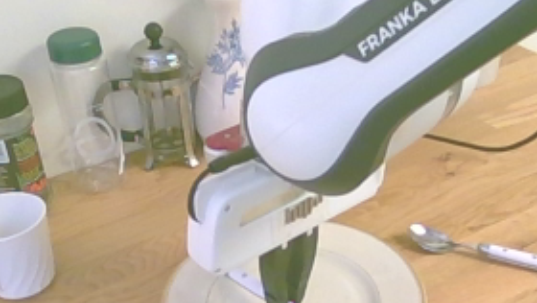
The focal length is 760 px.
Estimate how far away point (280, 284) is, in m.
0.676
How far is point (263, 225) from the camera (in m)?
0.607
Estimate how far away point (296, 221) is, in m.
0.634
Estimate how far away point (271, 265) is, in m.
0.671
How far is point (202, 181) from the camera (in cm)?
56.1
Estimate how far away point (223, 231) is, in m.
0.577
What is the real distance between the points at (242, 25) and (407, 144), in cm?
16.0
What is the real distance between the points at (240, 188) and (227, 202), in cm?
1.5
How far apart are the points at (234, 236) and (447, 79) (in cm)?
25.7
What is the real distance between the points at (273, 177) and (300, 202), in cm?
4.6
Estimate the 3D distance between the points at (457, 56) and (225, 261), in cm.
28.5
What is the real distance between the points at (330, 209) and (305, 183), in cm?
21.3
